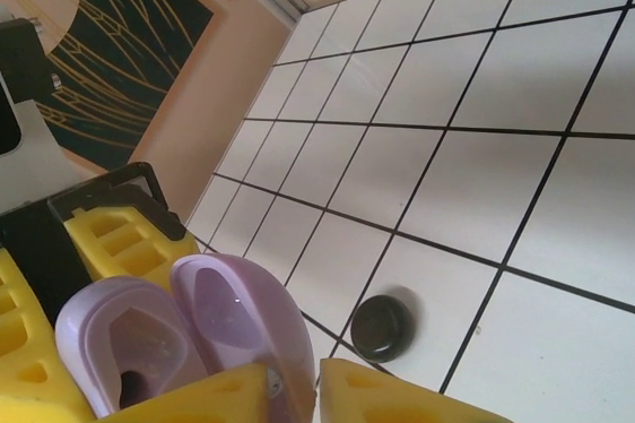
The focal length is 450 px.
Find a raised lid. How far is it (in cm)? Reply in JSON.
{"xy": [235, 322], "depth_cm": 9.4}
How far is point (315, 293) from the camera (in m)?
0.412
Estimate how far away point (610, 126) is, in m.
0.278
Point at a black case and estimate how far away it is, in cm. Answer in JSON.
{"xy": [381, 327], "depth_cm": 32.1}
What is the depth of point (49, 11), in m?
0.619
